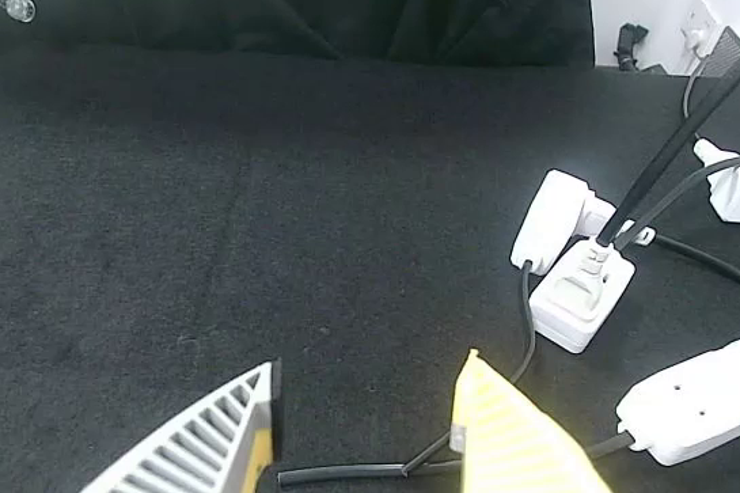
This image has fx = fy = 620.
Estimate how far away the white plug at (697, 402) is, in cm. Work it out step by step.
Real span: about 3.4 cm
Opposite edges: (681, 362), (716, 448)
Span in the image = sqrt((716 - 681)^2 + (448 - 362)^2) = 93 px
Distance from the camera = focal length * real span / span in the image = 620 * 3.4 / 93 = 22.7 cm
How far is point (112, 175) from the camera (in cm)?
33.9
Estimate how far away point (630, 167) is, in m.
0.356
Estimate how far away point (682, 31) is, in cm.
119.3
